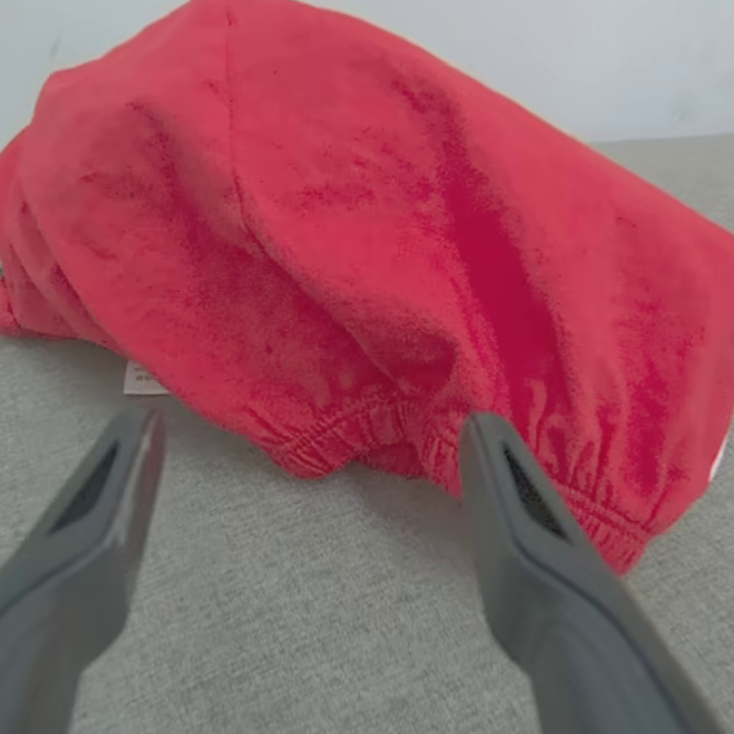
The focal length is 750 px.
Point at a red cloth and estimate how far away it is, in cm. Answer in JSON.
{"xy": [297, 217], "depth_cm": 17.9}
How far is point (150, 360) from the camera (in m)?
0.21
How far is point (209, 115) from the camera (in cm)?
18.4
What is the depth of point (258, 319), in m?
0.20
